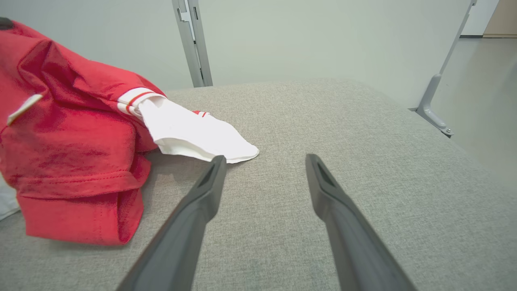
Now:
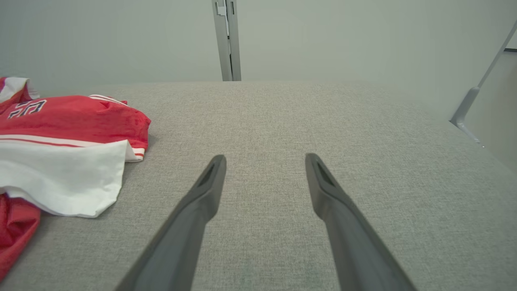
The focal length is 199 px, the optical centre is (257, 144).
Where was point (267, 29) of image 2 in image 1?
[234, 32]
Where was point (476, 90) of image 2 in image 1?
[438, 77]
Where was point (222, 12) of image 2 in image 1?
[185, 18]
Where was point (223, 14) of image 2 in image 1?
[186, 20]
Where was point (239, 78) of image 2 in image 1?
[210, 83]
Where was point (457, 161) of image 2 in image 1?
[413, 147]
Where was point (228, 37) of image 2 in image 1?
[194, 42]
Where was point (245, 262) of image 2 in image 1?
[206, 272]
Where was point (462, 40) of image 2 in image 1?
[420, 31]
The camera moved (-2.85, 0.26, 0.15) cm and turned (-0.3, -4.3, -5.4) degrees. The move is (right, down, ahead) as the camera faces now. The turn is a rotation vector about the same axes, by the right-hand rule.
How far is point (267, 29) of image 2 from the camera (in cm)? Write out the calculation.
Same point in image 1: (234, 32)
Lens distortion: small
Corrected for the turn = (234, 32) rotated by (0.3, 4.3, 5.4) degrees = (260, 30)
Parallax in x = 260 - 267 = -7 px, too small to triangulate
Depth by eye ≈ 67.7 cm
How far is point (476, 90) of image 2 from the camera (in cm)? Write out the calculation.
Same point in image 1: (438, 77)
Lens distortion: too large to triangulate
Depth by eye ≈ 77.8 cm
